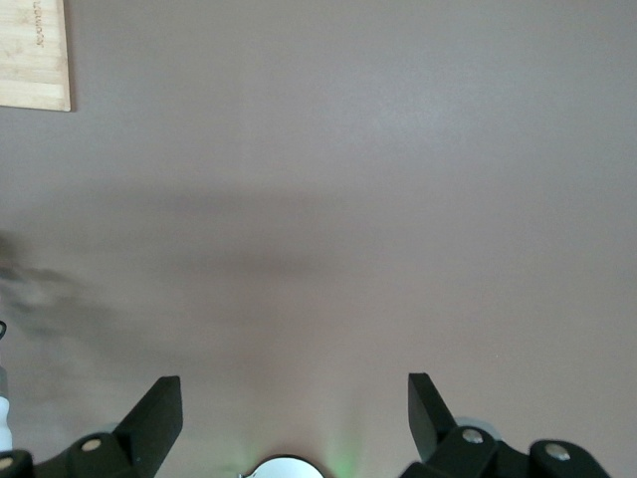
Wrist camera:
dist the point at <430, 216> to the point at <333, 338>, in centimetres? Answer in a sentence.
Between the point at <430, 216> and the point at <333, 338>, the distance is 25.4 centimeters.

How far would I have to move to get from the point at <99, 289> to the point at <75, 405> in a straight line, in centimetres? Answer in a sentence.
The point at <99, 289> and the point at <75, 405> sit about 24.5 centimeters from each other.

Is the point at <18, 83> farther from the camera than the point at <99, 289>? (Y/N)
N.

Q: distance between the point at <591, 48> and the point at <18, 83>, in centimetres? Answer in a sentence.
The actual distance between the point at <591, 48> and the point at <18, 83> is close to 81.6 centimeters.

The point at <75, 405>: more than 150 centimeters from the lens or not? (Y/N)
N.

i need the depth for the point at <430, 216>
[centimetres] Answer in a sentence.
In this image, the depth of the point at <430, 216> is roughly 58.9 centimeters.

